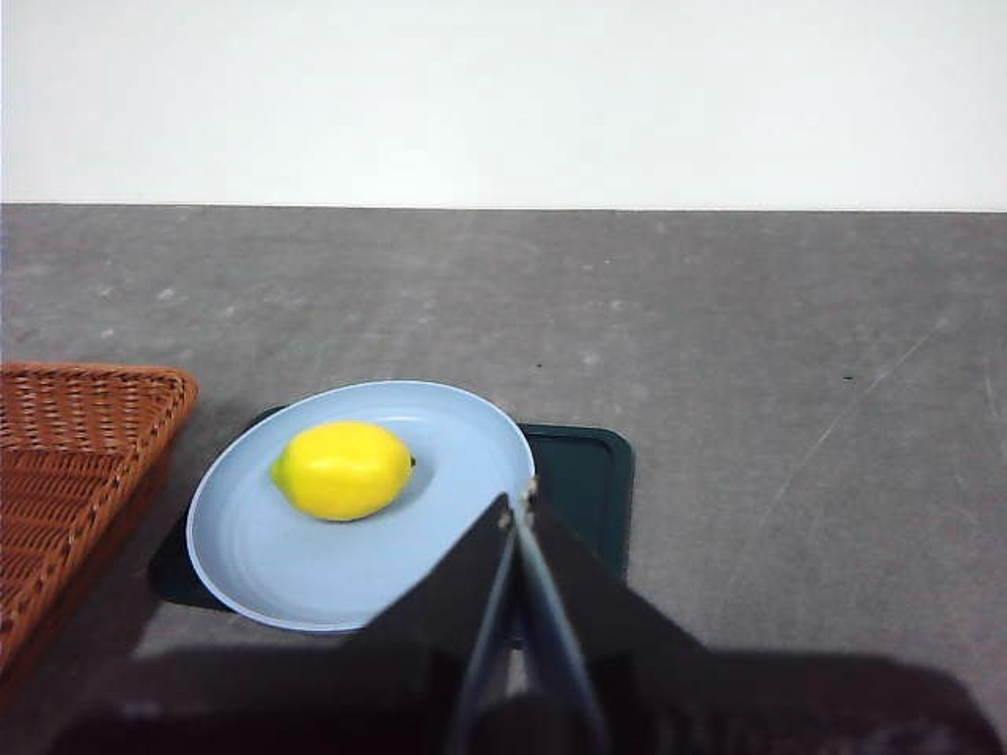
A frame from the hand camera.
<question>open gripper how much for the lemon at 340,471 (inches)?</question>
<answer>2.8 inches</answer>
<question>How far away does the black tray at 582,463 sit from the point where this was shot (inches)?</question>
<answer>18.1 inches</answer>
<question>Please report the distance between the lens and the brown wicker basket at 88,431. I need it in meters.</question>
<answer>0.473 meters</answer>
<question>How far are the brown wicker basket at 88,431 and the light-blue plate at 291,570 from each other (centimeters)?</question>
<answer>19.1 centimeters</answer>
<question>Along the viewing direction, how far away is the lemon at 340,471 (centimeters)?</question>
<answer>39.2 centimeters</answer>
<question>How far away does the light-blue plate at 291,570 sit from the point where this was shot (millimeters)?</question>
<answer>393 millimeters</answer>
